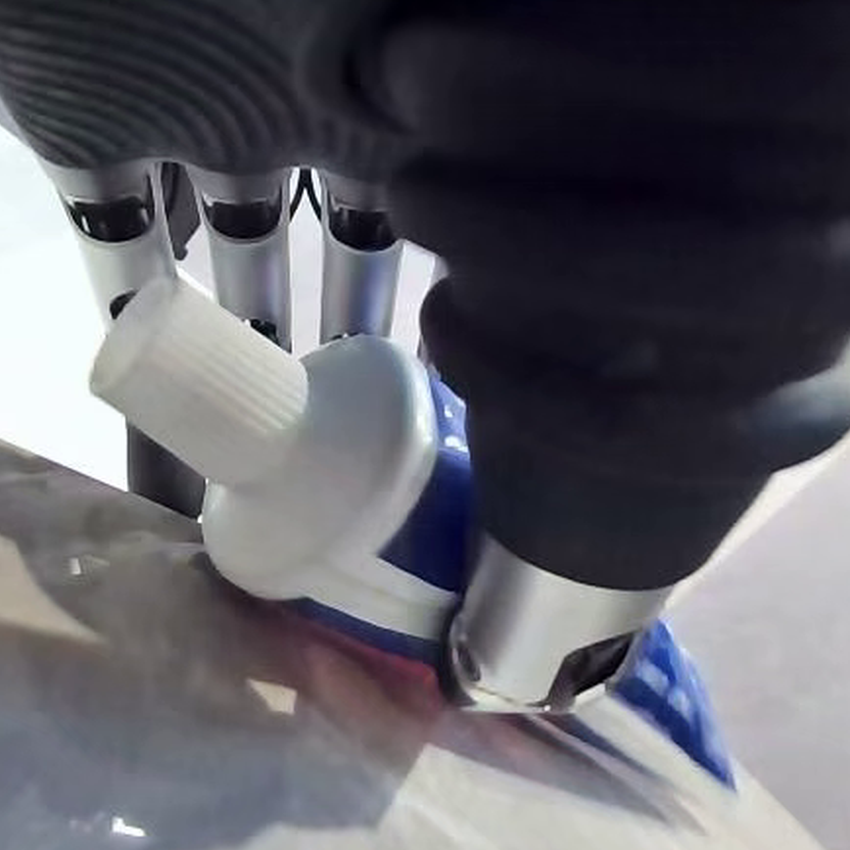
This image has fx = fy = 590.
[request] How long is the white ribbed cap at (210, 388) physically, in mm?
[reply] Roughly 31mm.
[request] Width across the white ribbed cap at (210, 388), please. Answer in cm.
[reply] Roughly 2.1cm.
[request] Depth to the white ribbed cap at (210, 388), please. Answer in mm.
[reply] Roughly 84mm.
